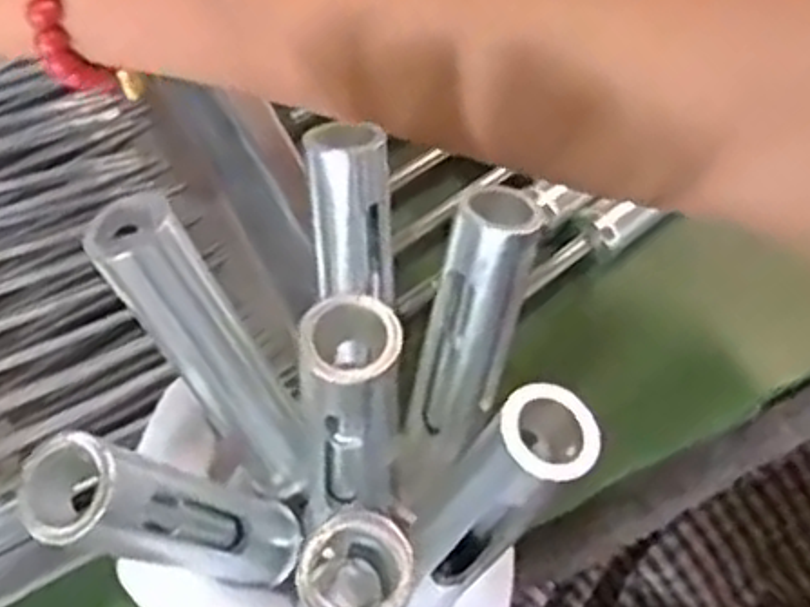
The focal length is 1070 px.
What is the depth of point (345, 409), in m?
0.211
